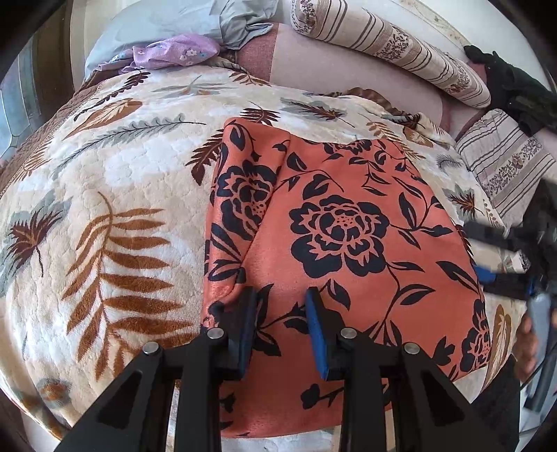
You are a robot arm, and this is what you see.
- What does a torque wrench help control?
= How tightly a fastener is turned
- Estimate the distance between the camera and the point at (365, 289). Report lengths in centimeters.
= 11.6
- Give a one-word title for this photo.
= Bedding
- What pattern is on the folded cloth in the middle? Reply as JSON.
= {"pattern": "flowers and leaves"}
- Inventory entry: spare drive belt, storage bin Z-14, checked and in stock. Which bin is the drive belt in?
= Bin Z-14
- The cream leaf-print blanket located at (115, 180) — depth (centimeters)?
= 17.4
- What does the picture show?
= A folded reddish cloth with a dark floral print lies on a cream leaf-patterned cover, with dark gripper fingers at the bottom and right edges.
